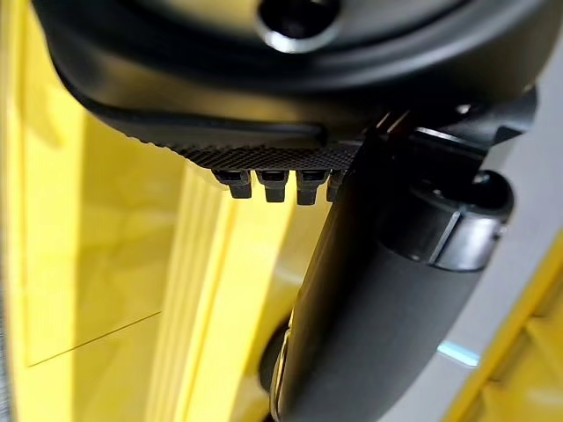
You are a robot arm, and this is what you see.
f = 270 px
- Could you check if pixel (527,74) is closer to the camera than 2.4 cm? Return JSON.
- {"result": false}
- Could you check if pixel (49,137) is closer to the camera than 30 cm? Return JSON.
- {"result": false}
- Could you check if pixel (75,349) is closer to the camera than 96 cm? Return JSON.
- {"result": true}
- Could you check if pixel (33,156) is closer to the camera than 20 cm? Return JSON.
- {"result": false}
